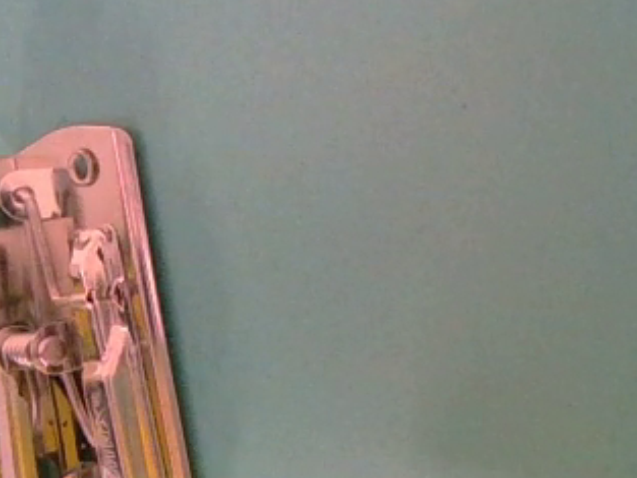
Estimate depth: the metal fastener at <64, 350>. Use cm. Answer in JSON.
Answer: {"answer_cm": 12.6}
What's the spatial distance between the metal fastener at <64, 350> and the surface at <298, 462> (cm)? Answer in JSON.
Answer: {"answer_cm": 3.9}
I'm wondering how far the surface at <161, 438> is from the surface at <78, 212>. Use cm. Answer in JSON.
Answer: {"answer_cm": 3.6}
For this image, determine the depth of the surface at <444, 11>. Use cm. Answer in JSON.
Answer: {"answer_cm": 9.3}
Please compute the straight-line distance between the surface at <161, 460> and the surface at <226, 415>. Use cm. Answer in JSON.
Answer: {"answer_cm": 1.2}
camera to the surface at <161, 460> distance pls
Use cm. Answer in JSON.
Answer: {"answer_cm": 12.4}
